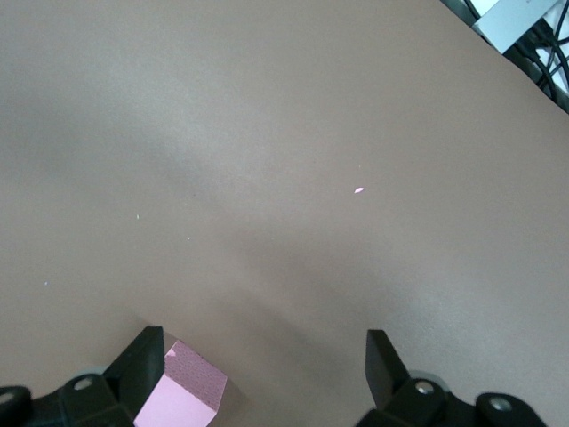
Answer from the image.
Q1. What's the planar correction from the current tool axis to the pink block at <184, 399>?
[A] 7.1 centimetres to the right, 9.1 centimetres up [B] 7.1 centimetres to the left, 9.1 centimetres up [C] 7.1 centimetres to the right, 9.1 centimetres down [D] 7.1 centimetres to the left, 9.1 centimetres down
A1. D

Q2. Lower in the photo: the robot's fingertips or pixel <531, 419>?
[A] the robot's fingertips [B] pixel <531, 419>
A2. B

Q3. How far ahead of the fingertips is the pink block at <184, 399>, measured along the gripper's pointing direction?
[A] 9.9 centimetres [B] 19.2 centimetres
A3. A

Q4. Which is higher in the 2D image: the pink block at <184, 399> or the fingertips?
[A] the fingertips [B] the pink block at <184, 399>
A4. A

